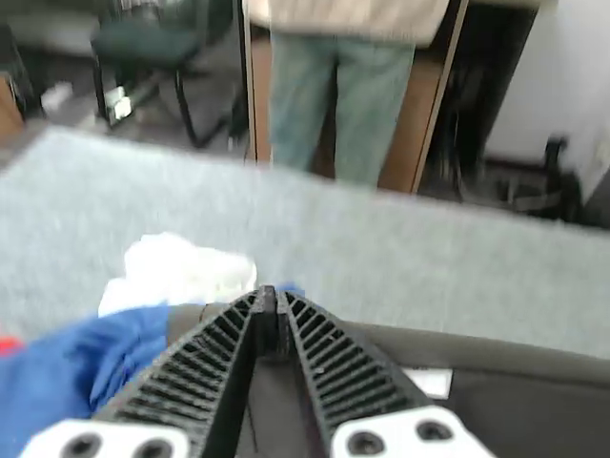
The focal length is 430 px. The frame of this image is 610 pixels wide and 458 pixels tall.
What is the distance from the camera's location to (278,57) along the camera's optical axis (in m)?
1.010

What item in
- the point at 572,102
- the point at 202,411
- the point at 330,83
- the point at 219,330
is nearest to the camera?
the point at 202,411

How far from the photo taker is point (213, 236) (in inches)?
20.15

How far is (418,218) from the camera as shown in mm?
554

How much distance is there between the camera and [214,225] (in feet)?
1.722

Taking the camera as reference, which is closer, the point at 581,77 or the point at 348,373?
the point at 348,373

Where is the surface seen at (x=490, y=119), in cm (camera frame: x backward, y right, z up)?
(-170.0, 76.3, 41.2)

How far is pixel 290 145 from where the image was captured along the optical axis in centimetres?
114.4

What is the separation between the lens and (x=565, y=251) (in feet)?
1.711

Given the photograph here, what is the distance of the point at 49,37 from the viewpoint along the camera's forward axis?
7.063 ft

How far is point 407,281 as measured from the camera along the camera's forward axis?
0.473 metres

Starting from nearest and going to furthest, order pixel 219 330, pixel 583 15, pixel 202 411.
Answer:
pixel 202 411, pixel 219 330, pixel 583 15

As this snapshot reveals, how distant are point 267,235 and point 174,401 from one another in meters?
0.433

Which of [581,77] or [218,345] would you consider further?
[581,77]

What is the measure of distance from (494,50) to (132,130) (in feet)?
5.007

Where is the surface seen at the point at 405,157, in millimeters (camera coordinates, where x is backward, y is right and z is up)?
(-1370, 349, 213)

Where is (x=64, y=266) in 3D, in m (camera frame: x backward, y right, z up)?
(-0.467, -0.248, -0.044)

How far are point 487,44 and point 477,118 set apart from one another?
0.312m

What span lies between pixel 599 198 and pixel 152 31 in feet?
5.661

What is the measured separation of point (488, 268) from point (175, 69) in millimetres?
1382

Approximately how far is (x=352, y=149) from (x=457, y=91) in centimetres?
79.0

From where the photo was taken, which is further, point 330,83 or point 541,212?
point 541,212

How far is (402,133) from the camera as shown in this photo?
4.325ft
